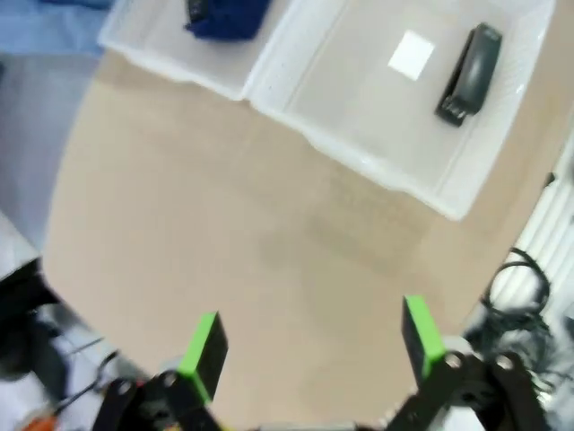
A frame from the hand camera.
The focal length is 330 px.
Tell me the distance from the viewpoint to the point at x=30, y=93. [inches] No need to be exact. Depth: 60 inches.
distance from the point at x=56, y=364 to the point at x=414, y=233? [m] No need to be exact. The distance is about 1.65 metres.
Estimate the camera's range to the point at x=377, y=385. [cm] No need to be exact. Depth: 37 centimetres.
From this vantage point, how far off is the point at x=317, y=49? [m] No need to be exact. 0.32 metres, roughly.
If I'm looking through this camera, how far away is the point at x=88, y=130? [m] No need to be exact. 0.40 metres, roughly.
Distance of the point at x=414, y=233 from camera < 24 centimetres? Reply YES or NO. NO.
